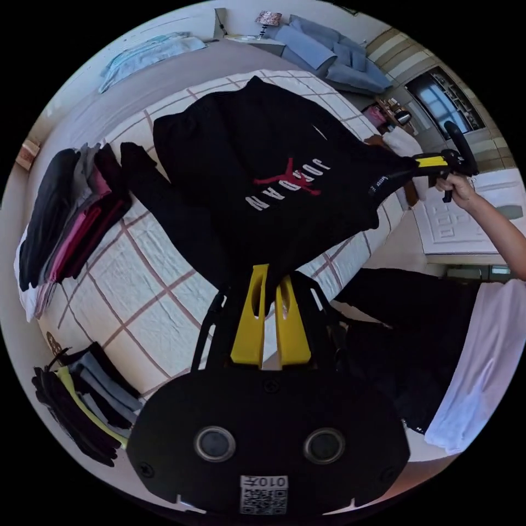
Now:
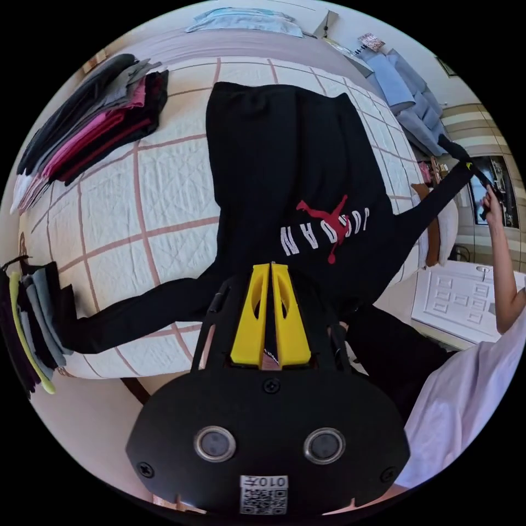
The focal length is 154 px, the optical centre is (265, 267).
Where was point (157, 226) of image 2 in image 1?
[173, 279]
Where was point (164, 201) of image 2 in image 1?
[170, 259]
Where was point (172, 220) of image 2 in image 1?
[183, 270]
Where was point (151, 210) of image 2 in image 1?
[163, 269]
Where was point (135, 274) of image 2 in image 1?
[173, 320]
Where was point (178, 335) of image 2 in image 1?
hidden
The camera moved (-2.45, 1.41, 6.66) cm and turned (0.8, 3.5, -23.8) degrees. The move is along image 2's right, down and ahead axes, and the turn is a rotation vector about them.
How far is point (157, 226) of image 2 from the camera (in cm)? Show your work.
Same point in image 1: (173, 279)
Lens distortion: too large to triangulate
Depth ≈ 22.4 cm
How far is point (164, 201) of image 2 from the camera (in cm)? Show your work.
Same point in image 1: (170, 259)
Lens distortion: too large to triangulate
Depth ≈ 22.2 cm
